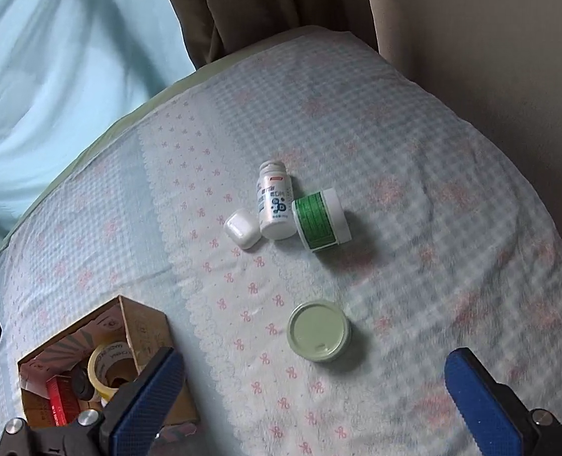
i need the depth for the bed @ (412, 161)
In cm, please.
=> The bed @ (412, 161) sits about 40.1 centimetres away.
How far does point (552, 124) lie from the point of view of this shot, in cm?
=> It's roughly 34.7 centimetres from the lens.
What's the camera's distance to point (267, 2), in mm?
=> It's roughly 631 millimetres from the lens.
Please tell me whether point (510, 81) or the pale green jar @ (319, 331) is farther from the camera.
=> Farther: point (510, 81)
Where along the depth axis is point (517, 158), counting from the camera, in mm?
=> The depth is 475 millimetres.
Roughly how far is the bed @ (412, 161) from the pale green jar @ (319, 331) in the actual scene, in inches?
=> I get 10.5 inches.
